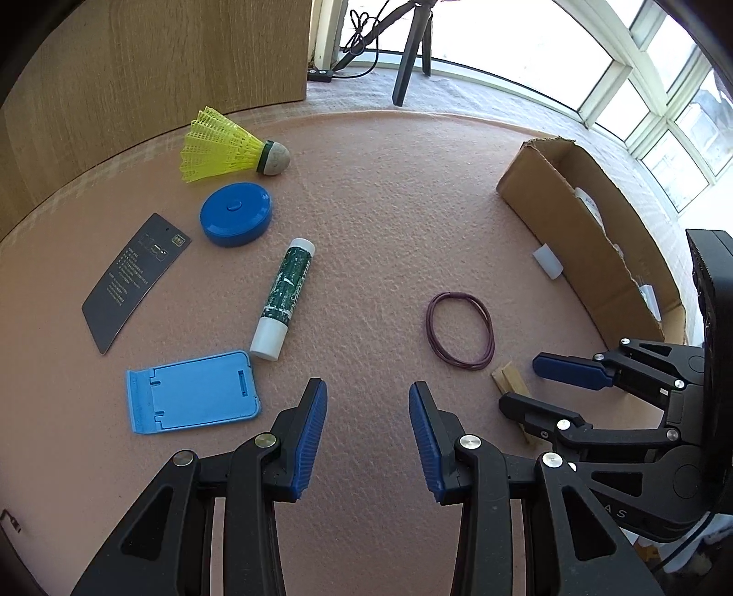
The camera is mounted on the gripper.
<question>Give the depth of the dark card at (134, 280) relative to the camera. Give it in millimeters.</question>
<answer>It's roughly 138 mm from the lens.</answer>
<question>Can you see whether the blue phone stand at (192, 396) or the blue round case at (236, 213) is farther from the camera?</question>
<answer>The blue round case is further away.</answer>
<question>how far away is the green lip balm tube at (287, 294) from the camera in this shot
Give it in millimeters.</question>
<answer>About 142 mm.</answer>
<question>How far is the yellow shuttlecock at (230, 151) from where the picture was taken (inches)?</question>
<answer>6 in or so.</answer>
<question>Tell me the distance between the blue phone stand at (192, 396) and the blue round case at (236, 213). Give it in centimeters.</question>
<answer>Just about 11 cm.</answer>
